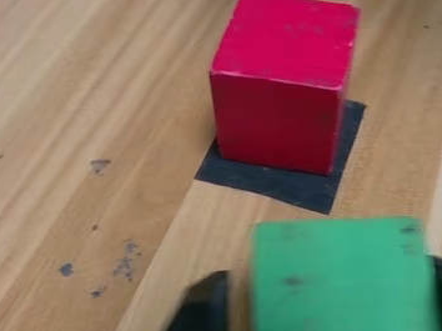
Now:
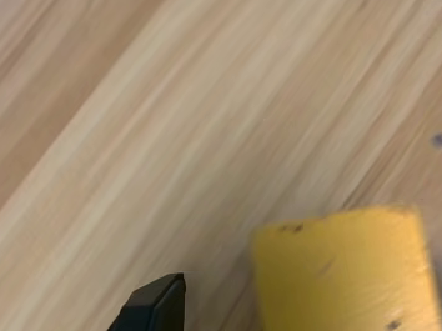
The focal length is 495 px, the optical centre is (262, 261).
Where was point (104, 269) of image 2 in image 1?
out of view
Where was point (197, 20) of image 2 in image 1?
out of view
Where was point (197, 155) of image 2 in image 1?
out of view
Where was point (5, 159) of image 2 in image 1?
out of view
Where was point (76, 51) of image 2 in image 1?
out of view
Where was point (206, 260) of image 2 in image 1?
out of view
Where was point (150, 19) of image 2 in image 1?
out of view
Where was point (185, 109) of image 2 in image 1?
out of view
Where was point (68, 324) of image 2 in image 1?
out of view
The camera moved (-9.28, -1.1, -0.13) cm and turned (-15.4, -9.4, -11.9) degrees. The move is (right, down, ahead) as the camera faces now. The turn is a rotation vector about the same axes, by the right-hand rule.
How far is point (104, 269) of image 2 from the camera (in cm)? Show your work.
Same point in image 1: out of view, so can't triangulate
Estimated depth ≈ 16.6 cm
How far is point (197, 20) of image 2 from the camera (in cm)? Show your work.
Same point in image 1: out of view, so can't triangulate
Estimated depth ≈ 18.9 cm
